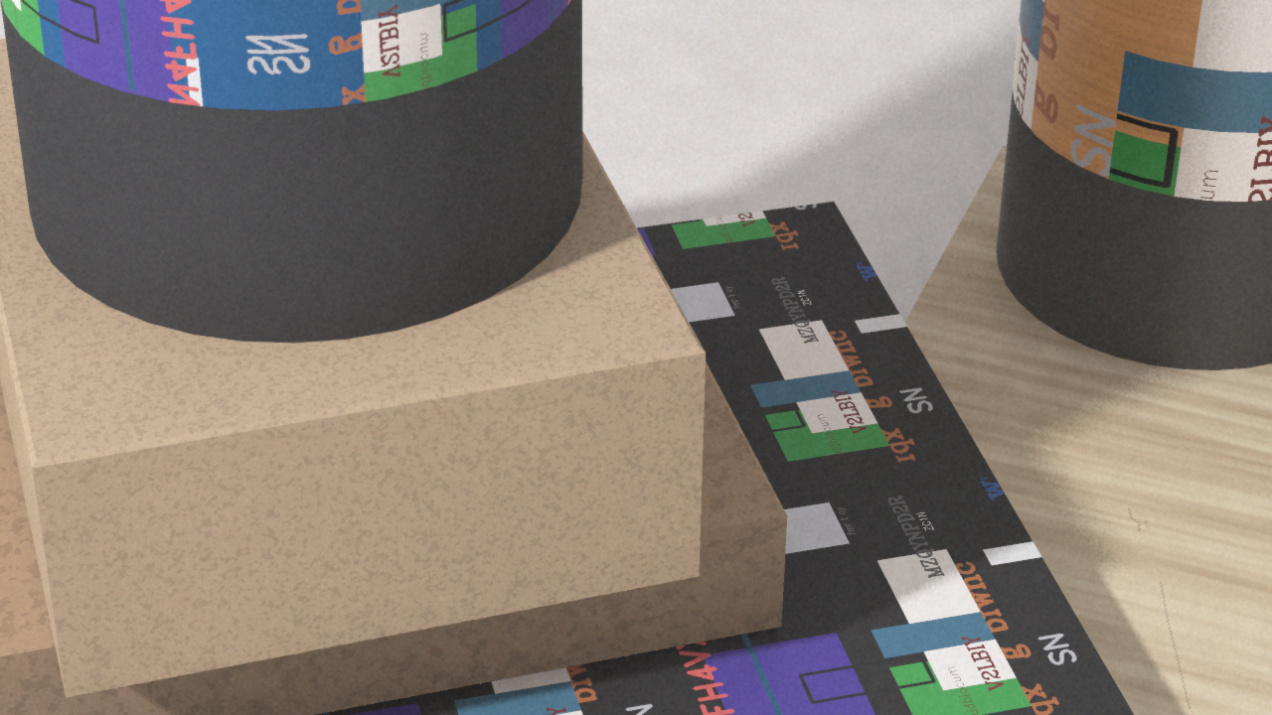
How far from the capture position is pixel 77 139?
1.342 ft

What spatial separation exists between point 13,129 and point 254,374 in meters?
0.08

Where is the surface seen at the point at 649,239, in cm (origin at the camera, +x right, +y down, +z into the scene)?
(0.3, -2.4, 56.8)

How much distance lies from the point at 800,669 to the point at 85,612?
12.1 centimetres

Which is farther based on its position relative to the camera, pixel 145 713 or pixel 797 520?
pixel 797 520

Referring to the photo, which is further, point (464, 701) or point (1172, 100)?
point (1172, 100)

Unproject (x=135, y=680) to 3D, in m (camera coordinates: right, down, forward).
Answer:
(-0.075, 0.048, 0.421)

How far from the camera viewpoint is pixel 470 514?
42.2 cm

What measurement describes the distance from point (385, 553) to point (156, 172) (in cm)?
6.6

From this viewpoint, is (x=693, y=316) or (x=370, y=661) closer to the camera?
(x=370, y=661)

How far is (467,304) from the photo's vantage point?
1.393 feet

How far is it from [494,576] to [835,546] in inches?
3.24

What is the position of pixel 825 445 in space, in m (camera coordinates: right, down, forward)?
(0.034, 0.016, 0.514)

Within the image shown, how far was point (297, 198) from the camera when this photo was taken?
0.40m

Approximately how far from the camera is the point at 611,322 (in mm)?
422

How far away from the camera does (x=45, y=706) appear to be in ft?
1.43

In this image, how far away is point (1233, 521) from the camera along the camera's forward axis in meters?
0.52

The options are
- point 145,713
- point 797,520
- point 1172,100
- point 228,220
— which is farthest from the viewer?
point 1172,100

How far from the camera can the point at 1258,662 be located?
0.49 m

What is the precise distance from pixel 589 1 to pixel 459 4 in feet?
0.97

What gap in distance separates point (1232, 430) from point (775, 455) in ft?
0.32

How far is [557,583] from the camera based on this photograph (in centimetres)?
43.5

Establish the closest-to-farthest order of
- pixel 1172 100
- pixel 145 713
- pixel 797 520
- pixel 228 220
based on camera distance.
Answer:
pixel 228 220 → pixel 145 713 → pixel 797 520 → pixel 1172 100
